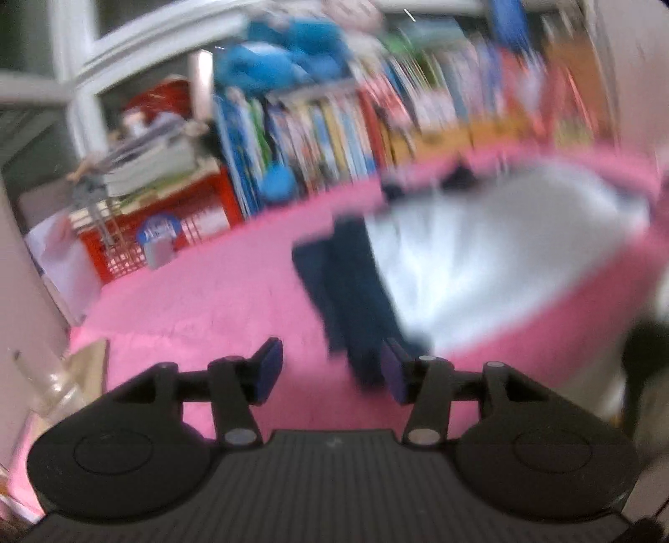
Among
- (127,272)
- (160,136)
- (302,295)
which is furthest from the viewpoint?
(127,272)

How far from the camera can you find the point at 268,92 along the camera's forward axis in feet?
1.906

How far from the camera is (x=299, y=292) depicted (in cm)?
32.5

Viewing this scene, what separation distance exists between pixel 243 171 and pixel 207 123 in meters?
0.128

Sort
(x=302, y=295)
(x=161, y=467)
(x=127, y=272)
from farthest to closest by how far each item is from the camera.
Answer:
(x=127, y=272), (x=302, y=295), (x=161, y=467)

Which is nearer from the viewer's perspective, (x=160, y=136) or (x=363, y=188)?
(x=160, y=136)

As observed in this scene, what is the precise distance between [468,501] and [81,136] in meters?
0.984

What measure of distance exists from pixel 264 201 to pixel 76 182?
470 mm

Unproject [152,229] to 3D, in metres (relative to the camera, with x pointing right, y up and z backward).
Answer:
(-0.378, 0.087, -0.570)

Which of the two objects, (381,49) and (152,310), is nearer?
(152,310)

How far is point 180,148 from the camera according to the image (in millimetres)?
490

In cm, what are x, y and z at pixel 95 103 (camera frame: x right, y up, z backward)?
(-66.9, 47.0, -58.4)

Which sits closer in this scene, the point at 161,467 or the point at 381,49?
the point at 161,467

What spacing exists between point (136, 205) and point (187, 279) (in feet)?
0.626

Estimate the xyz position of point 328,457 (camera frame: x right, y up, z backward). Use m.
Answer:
(-0.001, -0.035, -0.050)

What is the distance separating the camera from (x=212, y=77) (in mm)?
504

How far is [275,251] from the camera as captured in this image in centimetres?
44.6

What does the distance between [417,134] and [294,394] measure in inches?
26.01

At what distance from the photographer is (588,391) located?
13.3cm

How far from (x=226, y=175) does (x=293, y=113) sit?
20.1cm

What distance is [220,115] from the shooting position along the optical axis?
54.0cm

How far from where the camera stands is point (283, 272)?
14.89 inches

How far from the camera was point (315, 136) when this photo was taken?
65.7cm
